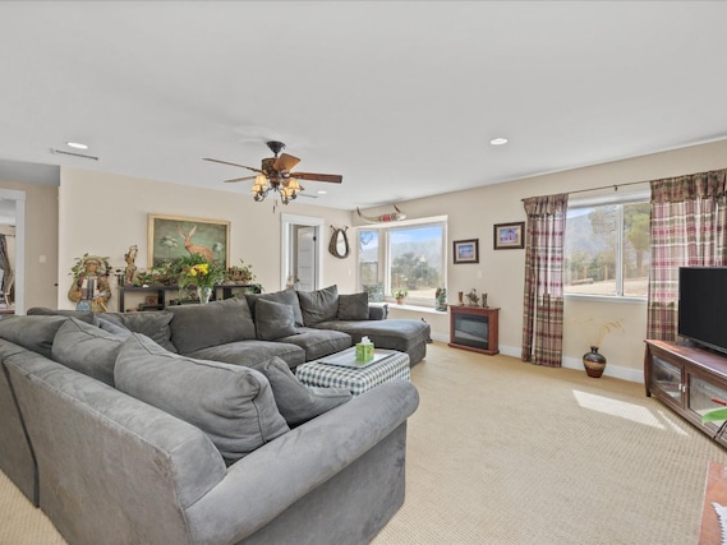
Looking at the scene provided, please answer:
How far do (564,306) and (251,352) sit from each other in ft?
12.3

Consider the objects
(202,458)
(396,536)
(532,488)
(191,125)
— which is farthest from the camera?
(191,125)

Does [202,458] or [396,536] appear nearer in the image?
[202,458]

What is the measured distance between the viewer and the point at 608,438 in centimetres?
251

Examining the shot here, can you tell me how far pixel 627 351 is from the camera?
12.5 ft

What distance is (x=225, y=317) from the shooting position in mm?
3691

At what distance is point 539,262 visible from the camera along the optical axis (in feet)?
14.4

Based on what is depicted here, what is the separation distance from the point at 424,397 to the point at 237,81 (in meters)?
3.05

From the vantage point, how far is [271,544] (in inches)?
43.9

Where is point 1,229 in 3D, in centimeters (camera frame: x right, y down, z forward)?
(-903, -110, 918)

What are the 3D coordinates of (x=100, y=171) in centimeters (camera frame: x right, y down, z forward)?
(-332, -128, 458)

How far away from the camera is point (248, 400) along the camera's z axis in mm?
1086

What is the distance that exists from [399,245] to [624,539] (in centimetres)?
558

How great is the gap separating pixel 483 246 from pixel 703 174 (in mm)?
2528

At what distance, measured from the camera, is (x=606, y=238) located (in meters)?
4.09

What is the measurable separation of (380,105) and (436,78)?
0.53 metres

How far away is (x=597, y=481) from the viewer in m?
2.01

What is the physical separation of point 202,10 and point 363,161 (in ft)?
8.02

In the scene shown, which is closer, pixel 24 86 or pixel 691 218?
pixel 24 86

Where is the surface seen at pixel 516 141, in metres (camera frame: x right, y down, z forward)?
(1.50, -1.28, 3.31)

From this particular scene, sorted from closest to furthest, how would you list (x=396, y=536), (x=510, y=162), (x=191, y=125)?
(x=396, y=536), (x=191, y=125), (x=510, y=162)

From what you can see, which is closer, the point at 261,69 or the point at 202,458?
the point at 202,458

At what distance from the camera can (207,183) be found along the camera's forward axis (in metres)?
5.14
